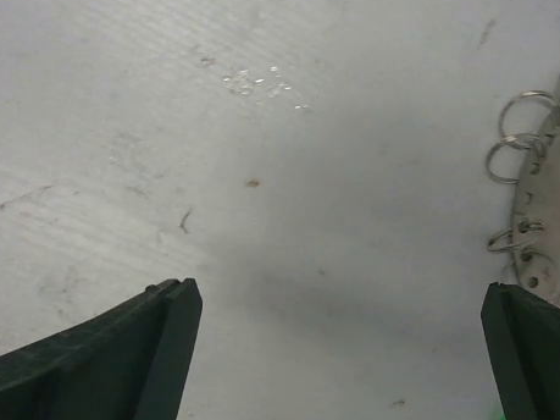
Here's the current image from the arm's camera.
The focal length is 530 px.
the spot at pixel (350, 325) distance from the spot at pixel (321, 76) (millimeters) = 95
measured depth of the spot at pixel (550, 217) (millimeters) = 192
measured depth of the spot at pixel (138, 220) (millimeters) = 204
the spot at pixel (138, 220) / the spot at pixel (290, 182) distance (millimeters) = 58
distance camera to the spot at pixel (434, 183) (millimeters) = 195
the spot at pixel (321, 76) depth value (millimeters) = 191
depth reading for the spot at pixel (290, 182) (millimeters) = 198
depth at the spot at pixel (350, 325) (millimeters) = 206
